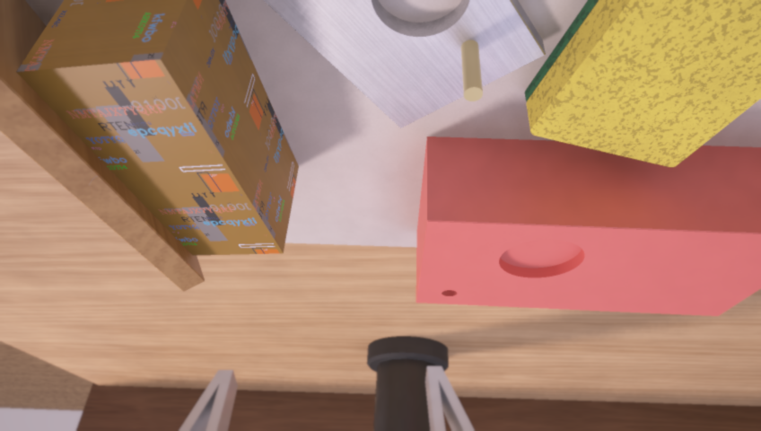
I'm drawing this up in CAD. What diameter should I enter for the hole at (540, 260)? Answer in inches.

~1.7in.

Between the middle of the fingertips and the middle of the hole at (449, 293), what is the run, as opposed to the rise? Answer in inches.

~6.2in.

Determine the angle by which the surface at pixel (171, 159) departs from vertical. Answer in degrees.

~90°.

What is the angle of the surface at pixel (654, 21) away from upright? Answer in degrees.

~90°.

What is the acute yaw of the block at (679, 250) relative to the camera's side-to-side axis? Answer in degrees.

~0°.

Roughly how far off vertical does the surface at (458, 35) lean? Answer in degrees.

~90°.

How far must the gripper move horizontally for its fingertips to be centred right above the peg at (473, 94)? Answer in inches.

~1.6in.

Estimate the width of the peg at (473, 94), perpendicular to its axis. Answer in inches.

~0.3in.

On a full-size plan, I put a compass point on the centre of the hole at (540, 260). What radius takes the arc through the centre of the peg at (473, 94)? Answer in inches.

~4.2in.

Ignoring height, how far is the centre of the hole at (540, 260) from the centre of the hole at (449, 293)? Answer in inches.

~2.4in.

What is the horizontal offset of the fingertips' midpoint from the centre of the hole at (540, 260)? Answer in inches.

~5.4in.

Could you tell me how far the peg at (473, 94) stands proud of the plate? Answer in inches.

~1.0in.

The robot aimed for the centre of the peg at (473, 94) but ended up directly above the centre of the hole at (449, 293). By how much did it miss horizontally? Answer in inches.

~5.6in.

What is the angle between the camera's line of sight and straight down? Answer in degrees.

~57°.

